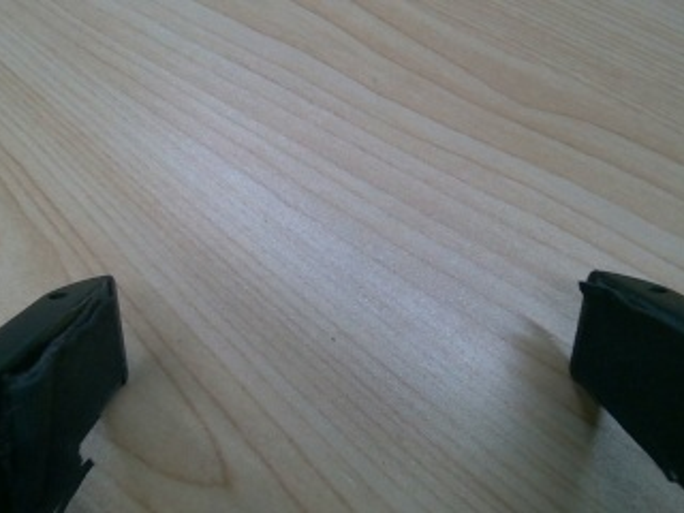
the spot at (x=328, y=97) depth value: 13 centimeters
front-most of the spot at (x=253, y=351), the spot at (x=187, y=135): the spot at (x=253, y=351)
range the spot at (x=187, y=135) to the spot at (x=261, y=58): 3 centimeters
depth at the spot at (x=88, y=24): 14 centimeters
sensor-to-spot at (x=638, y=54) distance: 15 centimeters
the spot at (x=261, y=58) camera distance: 14 centimeters
